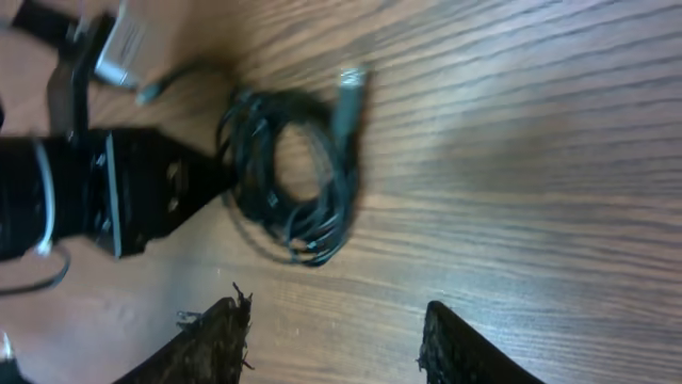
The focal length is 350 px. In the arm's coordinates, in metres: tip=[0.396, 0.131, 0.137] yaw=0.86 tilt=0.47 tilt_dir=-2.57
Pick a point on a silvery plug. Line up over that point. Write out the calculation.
Silvery plug: pixel (350, 92)
Going straight down, the gripper lands at: (439, 186)
Offset right in the picture ≈ -0.062 m
Offset up in the picture ≈ 0.056 m
Picture right, in the arm's axes = (cos(yaw), sin(yaw)) = (cos(0.86), sin(0.86)) = (0.652, 0.758)
Picture up, in the arm's axes = (-sin(yaw), cos(yaw)) = (-0.758, 0.652)
Move = offset right × picture right + offset up × picture up = -0.062 × (0.652, 0.758) + 0.056 × (-0.758, 0.652) = (-0.083, -0.010) m
Goal = tip + move = (0.396, 0.131) + (-0.083, -0.010) = (0.313, 0.121) m
Distance to move = √((-0.083)² + (-0.010)²) = 0.084 m
Lined up to begin with (within 0.02 m)? 0.084 ≥ 0.02, so no
